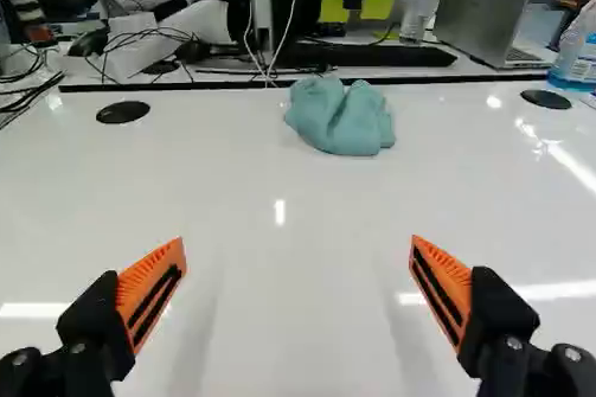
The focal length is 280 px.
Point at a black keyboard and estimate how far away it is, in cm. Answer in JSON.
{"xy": [300, 55], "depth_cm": 67.4}
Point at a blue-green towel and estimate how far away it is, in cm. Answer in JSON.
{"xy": [339, 122], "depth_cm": 44.2}
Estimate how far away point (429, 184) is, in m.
0.367
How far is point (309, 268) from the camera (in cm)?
26.9
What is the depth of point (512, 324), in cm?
10.7
